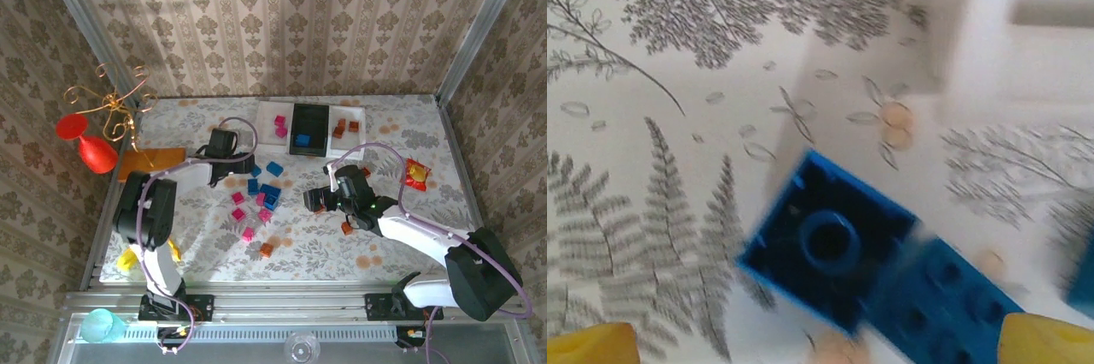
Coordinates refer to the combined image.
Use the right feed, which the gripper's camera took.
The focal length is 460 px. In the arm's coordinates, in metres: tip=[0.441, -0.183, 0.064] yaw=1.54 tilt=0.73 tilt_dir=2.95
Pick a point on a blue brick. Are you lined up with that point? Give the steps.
Blue brick: pixel (829, 244)
Going straight down, the gripper lands at: (795, 328)
Gap right in the picture ≈ 0.004 m
Gap up in the picture ≈ 0.021 m
Picture right, in the arm's axes = (cos(yaw), sin(yaw)) = (cos(1.54), sin(1.54)) = (0.031, 1.000)
Picture up, in the arm's axes = (-sin(yaw), cos(yaw)) = (-1.000, 0.031)
Move = gap right × picture right + gap up × picture up = 0.004 × (0.031, 1.000) + 0.021 × (-1.000, 0.031) = (-0.021, 0.005) m
Target = tip + move = (0.441, -0.183) + (-0.021, 0.005) = (0.420, -0.178) m
Distance to move = √((-0.021)² + 0.005²) = 0.022 m
Lined up (within 0.02 m)? 0.022 ≥ 0.02, so no
